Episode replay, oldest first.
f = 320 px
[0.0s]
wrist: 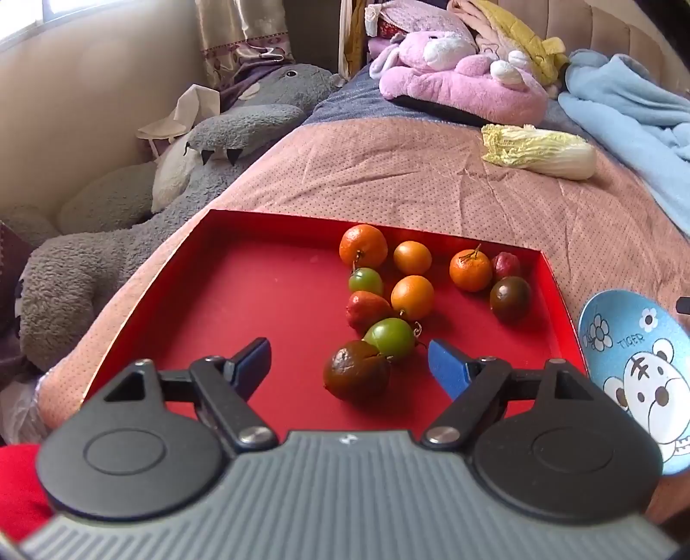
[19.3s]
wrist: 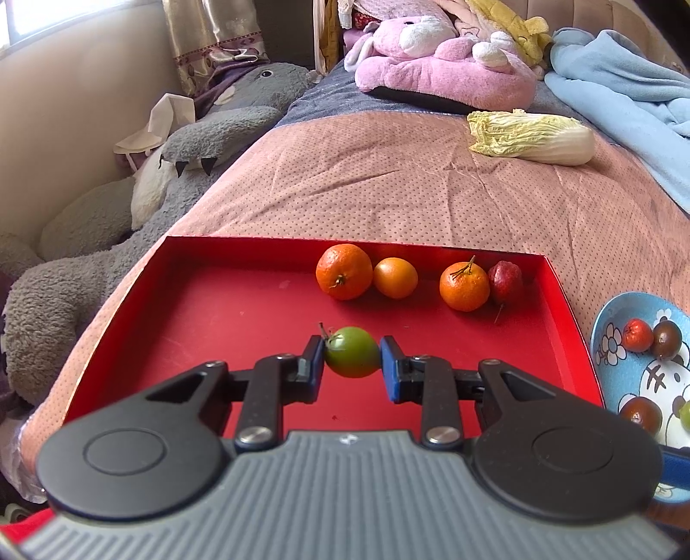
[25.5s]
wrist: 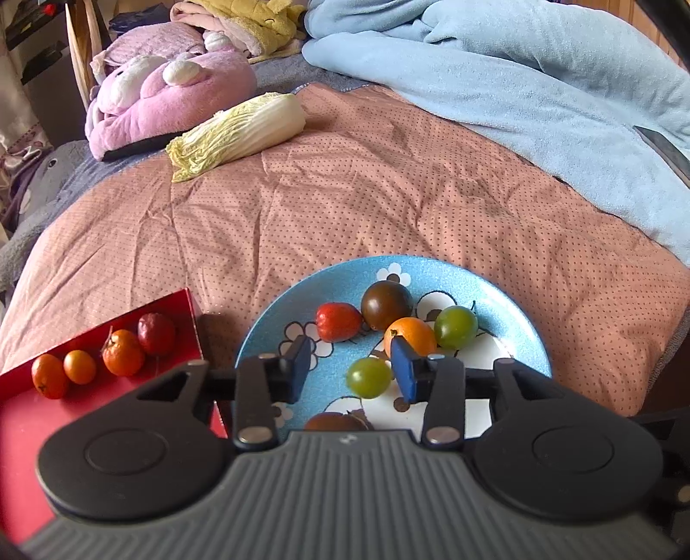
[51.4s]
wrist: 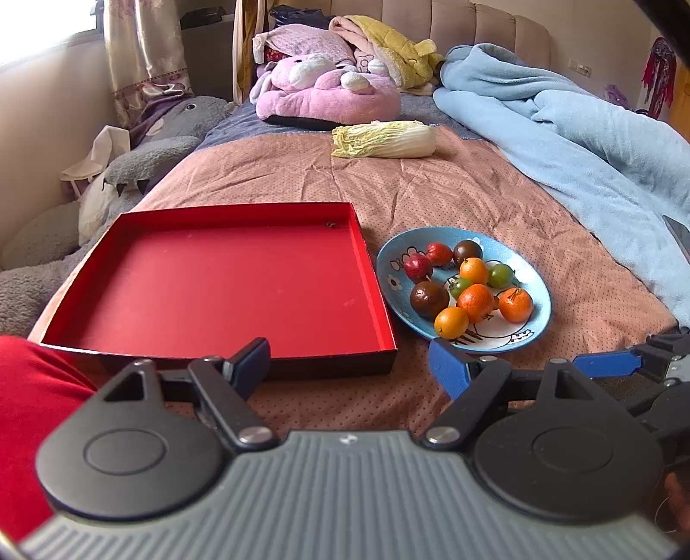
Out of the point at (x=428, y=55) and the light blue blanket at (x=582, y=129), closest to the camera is the light blue blanket at (x=582, y=129).
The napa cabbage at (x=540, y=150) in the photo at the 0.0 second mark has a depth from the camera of 41.6cm.
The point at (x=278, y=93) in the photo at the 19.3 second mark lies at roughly 101.4cm from the camera.
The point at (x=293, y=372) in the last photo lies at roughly 23.3cm from the camera.
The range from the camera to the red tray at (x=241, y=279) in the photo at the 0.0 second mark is 27.0cm.
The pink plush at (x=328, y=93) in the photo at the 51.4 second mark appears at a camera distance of 65.7cm.
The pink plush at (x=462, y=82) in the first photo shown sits 51.1cm from the camera.
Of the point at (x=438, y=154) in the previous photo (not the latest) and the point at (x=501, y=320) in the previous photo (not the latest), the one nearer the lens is the point at (x=501, y=320) in the previous photo (not the latest).
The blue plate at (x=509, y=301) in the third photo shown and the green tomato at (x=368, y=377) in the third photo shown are 11.2cm apart.
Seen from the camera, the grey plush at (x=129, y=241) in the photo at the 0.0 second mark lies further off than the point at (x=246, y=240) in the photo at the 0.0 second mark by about 32.5cm.
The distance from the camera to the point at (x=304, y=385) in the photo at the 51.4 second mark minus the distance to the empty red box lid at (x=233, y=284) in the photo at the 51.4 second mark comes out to -8.3cm.
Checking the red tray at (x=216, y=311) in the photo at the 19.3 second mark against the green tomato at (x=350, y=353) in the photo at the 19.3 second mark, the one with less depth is the green tomato.
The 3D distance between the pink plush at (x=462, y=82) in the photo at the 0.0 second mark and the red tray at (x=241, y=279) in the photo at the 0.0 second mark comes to 53.3cm.
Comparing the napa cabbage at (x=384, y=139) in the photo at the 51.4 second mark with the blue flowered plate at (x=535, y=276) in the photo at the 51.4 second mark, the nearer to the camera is the blue flowered plate.
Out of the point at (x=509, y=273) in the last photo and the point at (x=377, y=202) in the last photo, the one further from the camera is the point at (x=377, y=202) in the last photo.
